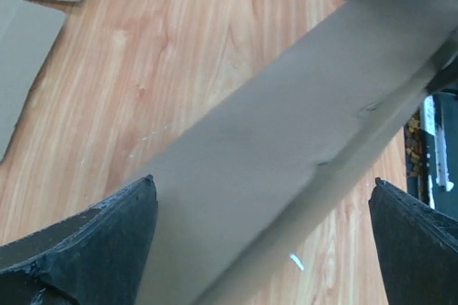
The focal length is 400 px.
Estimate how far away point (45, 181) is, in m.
0.33
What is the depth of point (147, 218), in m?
0.14
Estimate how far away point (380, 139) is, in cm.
17.3
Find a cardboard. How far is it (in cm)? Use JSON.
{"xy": [256, 173], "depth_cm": 15.6}
